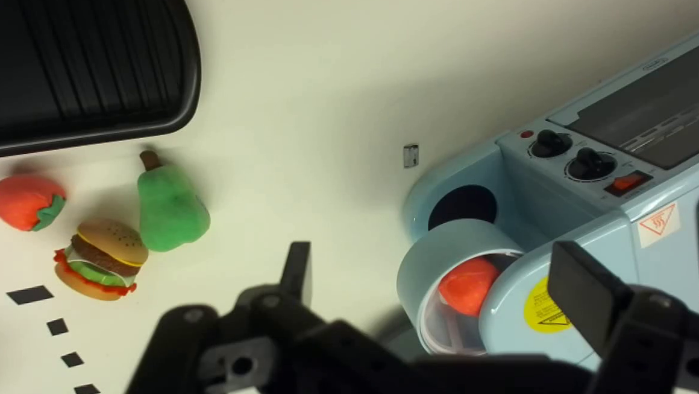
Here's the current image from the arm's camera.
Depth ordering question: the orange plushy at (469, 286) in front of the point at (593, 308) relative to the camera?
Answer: no
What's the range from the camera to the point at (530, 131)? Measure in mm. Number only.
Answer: 474
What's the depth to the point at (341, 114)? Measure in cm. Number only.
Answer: 46.1
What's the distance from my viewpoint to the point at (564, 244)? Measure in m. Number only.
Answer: 0.152
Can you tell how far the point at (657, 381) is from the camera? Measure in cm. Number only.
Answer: 8.1
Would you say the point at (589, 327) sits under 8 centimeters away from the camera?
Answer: no
